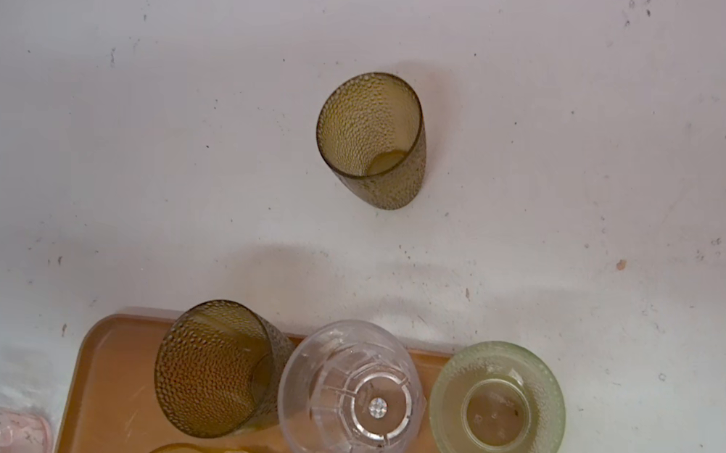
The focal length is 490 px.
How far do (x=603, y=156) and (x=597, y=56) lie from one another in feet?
0.264

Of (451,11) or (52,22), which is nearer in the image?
(451,11)

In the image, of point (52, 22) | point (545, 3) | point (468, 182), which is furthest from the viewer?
point (52, 22)

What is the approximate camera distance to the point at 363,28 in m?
0.467

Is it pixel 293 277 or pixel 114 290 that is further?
pixel 114 290

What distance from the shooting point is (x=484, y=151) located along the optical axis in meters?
0.396

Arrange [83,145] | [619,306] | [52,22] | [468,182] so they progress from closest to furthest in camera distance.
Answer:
[619,306] → [468,182] → [83,145] → [52,22]

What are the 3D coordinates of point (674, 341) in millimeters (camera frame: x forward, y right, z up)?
(309, 211, -73)

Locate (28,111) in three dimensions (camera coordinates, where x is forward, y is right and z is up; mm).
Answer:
(546, -341, 104)

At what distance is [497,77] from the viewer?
41.5cm

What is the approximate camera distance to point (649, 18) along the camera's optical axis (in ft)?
1.297

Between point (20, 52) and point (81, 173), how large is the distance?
0.176 metres

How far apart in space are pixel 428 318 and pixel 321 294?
89 millimetres

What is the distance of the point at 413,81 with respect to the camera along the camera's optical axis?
17.16 inches

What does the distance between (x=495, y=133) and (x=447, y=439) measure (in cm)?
23.4

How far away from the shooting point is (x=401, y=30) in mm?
456

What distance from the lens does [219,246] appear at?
431 mm

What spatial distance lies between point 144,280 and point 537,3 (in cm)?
40.1

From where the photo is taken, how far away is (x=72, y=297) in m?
0.454

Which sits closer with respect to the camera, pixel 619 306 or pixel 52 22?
pixel 619 306

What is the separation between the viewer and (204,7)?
1.727 ft

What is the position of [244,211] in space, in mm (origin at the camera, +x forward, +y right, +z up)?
(437, -101, 9)

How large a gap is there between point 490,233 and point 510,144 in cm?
7.1
